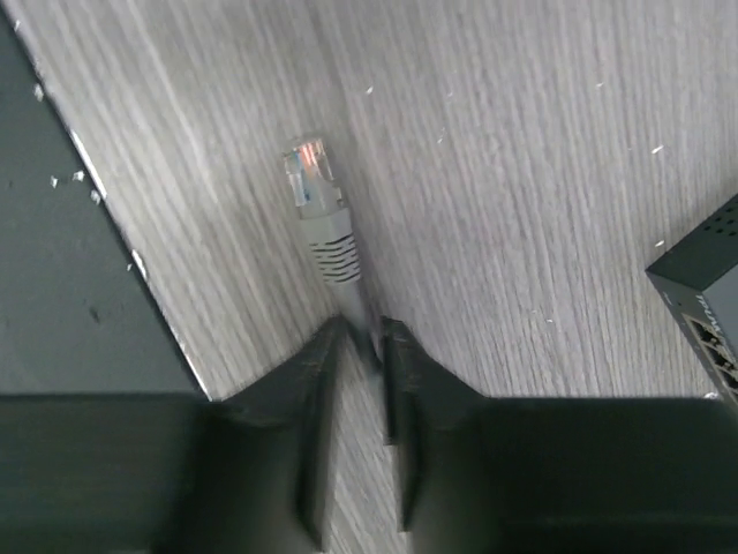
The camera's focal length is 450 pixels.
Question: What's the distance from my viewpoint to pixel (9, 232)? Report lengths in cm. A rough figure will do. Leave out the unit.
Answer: 13

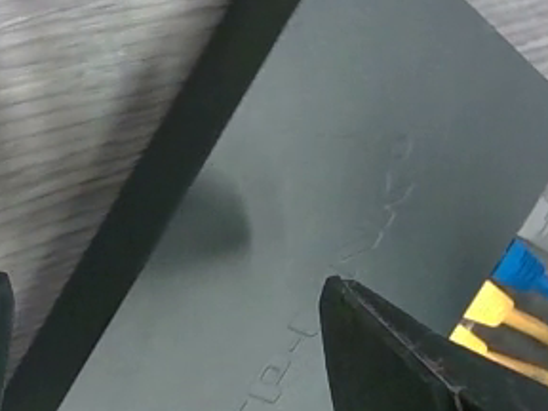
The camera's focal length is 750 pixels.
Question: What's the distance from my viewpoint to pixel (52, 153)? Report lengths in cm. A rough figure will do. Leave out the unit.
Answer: 16

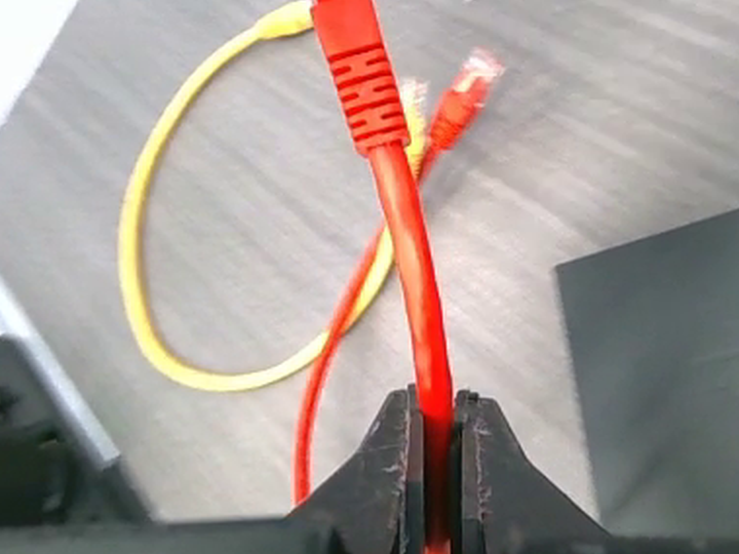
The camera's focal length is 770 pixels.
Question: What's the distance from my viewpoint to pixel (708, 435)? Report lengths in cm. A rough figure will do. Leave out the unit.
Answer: 22

